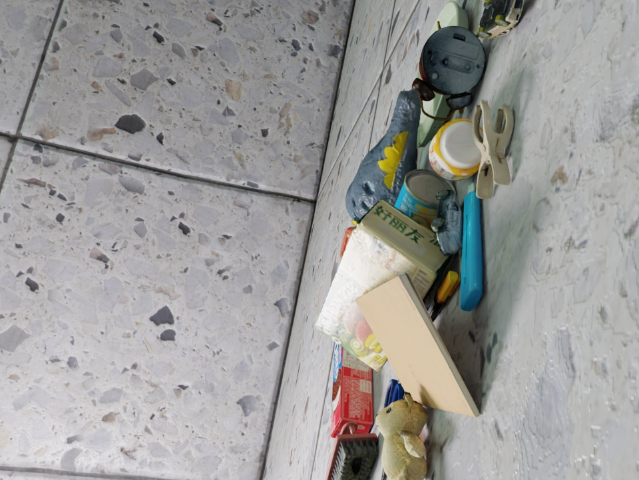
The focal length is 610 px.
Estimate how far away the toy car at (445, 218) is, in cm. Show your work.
Opposite edges: (448, 190), (446, 255)
Physical size ≈ 7.5 cm
Size in the image = sqrt((448 - 446)^2 + (255 - 190)^2) = 65 px
Distance from the camera = focal length * physical size / size in the image = 610 * 7.5 / 65 = 70.4 cm
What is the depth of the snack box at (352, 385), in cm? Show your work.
Opposite edges: (338, 344), (334, 437)
Physical size ≈ 15.6 cm
Size in the image = sqrt((338 - 334)^2 + (437 - 344)^2) = 93 px
Distance from the camera = focal length * physical size / size in the image = 610 * 15.6 / 93 = 102.3 cm
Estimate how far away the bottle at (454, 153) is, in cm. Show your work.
Opposite edges: (456, 118), (456, 180)
Physical size ≈ 7.2 cm
Size in the image = 180 - 118 = 62 px
Distance from the camera = focal length * physical size / size in the image = 610 * 7.2 / 62 = 70.8 cm
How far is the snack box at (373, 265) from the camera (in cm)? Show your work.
Opposite edges: (414, 221), (338, 345)
Physical size ≈ 18.8 cm
Size in the image = sqrt((414 - 338)^2 + (345 - 221)^2) = 145 px
Distance from the camera = focal length * physical size / size in the image = 610 * 18.8 / 145 = 79.1 cm
